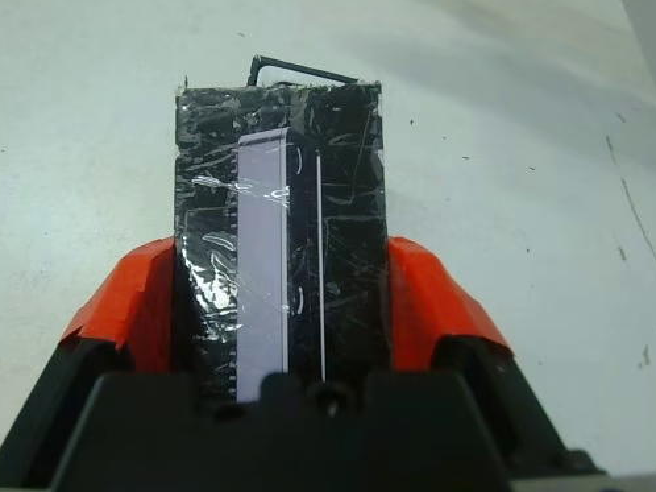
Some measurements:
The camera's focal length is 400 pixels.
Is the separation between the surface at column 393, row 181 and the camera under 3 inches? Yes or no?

no

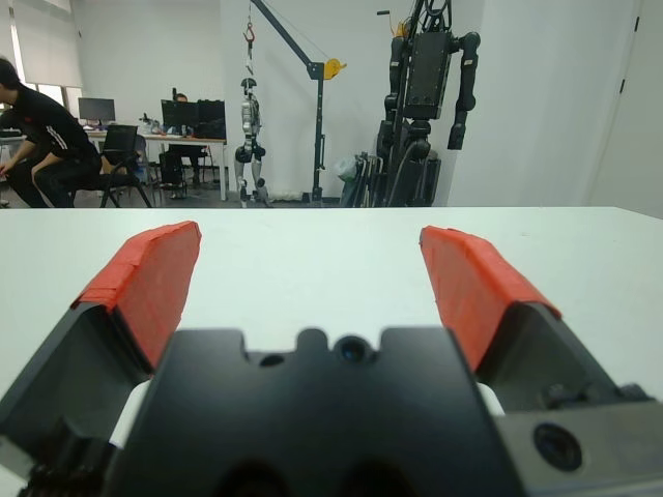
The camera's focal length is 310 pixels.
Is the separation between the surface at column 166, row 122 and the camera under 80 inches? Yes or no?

no

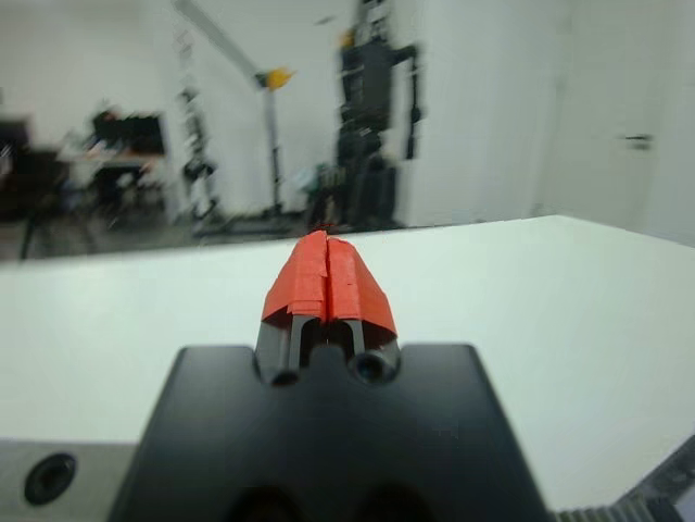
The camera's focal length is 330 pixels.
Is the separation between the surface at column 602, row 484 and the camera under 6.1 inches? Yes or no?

no

